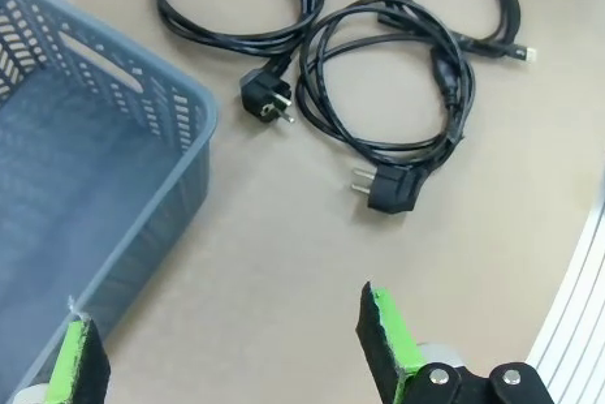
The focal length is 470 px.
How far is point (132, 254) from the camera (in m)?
0.252
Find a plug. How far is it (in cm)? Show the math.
Location: (267, 95)
Endpoints: (267, 71), (267, 123)
Size in pixels = 123 − 71 = 52 px
True size ≈ 4.2 cm
Distance from the camera = focal length × true size ÷ size in pixels = 470 × 4.2 ÷ 52 = 38.0 cm
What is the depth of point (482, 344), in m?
0.336
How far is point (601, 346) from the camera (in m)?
0.464
